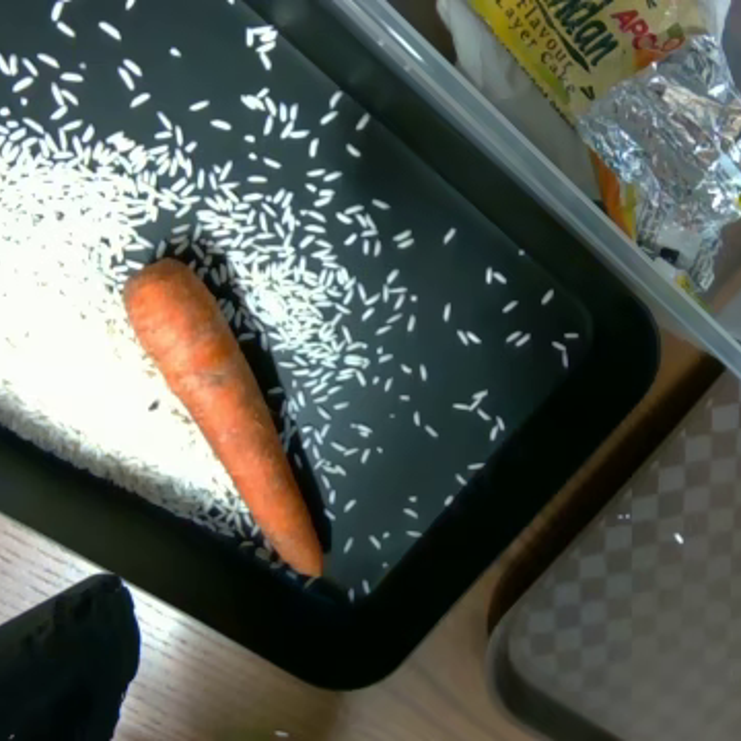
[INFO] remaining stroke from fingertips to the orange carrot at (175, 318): 13.3 centimeters
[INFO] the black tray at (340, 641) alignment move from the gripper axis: 4.1 centimeters left, then 15.5 centimeters down
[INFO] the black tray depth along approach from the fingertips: 13.3 centimeters
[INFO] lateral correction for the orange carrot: Left
